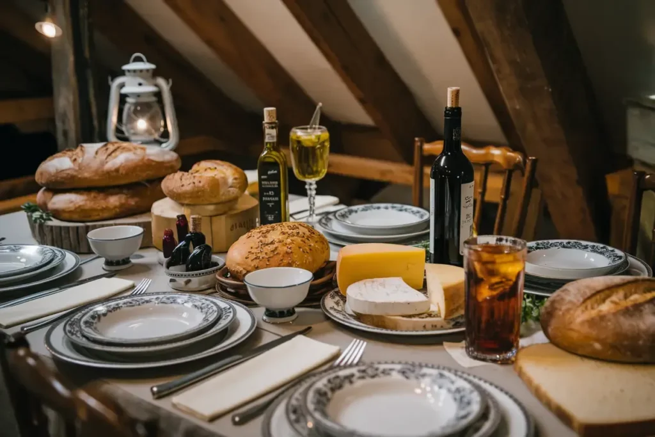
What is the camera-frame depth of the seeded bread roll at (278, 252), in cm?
129.9
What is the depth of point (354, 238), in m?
1.659
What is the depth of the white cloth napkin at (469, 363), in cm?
104.3
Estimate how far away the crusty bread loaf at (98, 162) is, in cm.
178.8
